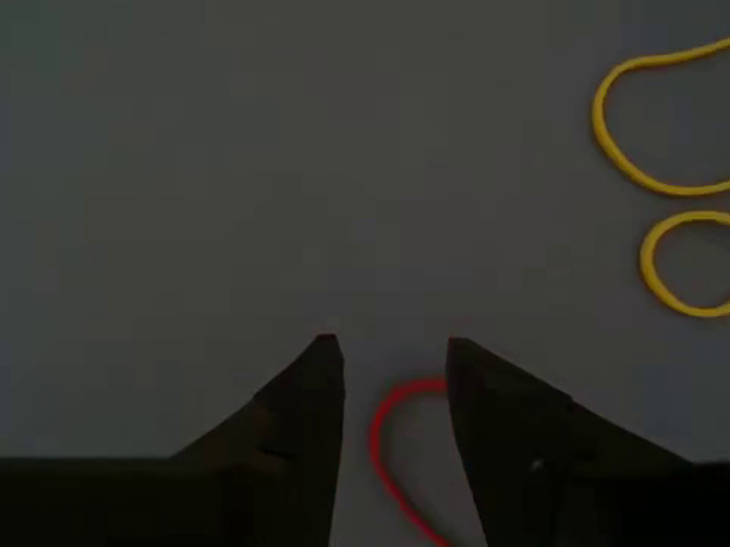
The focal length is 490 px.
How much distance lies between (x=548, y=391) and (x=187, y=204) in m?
0.100

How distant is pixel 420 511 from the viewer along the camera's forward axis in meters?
0.128

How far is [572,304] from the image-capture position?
0.133m

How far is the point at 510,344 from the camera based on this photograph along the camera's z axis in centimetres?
13.2

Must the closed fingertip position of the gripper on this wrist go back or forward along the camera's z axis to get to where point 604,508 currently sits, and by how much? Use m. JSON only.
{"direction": "back", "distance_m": 0.057}

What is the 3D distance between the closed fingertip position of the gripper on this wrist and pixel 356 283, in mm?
30

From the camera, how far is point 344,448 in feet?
0.422

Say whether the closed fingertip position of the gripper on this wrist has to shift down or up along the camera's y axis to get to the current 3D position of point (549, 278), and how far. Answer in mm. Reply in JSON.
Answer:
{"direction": "up", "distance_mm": 19}

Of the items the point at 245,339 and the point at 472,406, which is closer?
the point at 472,406

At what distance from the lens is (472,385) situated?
8.9 cm

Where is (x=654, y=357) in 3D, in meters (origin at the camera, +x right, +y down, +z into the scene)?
(0.078, 0.023, 0.133)

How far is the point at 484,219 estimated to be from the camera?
0.133 meters

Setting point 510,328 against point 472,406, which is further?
point 510,328

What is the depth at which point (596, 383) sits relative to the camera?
0.433 ft

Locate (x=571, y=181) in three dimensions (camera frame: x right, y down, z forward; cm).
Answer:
(5.6, -2.5, 13.5)

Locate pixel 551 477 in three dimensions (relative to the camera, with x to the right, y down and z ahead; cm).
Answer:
(2.4, 2.6, 6.3)

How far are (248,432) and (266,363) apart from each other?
6.6 centimetres

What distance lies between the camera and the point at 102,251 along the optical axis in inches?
5.10

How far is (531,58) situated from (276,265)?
9.0 centimetres

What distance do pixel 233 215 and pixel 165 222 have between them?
0.018 metres

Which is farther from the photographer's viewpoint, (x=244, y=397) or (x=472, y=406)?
(x=244, y=397)

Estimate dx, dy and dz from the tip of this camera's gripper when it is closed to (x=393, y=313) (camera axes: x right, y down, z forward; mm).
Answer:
(0, -9, 22)

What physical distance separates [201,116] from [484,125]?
0.252 feet

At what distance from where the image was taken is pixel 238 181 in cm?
13.2
